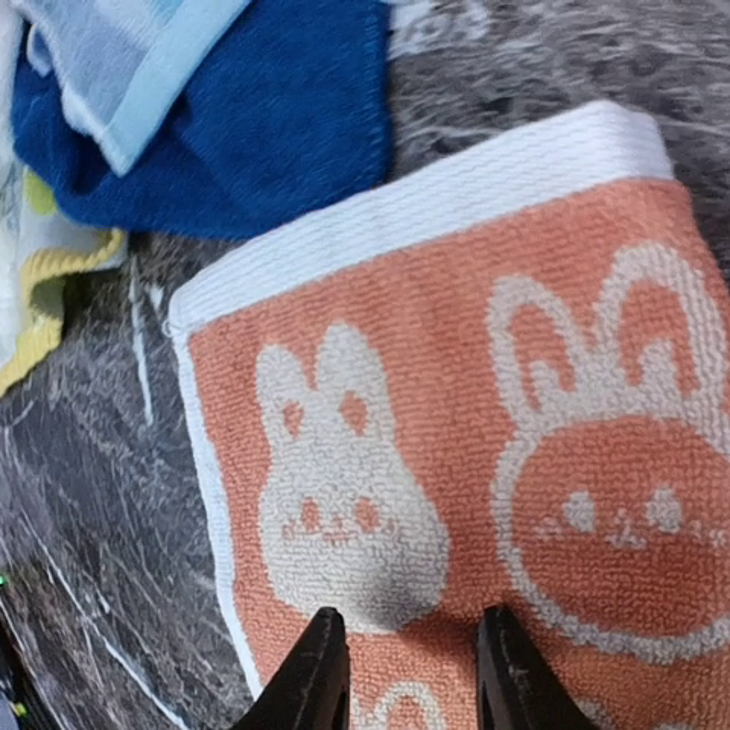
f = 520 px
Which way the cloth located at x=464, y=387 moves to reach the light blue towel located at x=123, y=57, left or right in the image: left.
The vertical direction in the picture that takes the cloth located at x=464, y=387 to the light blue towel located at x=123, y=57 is up.
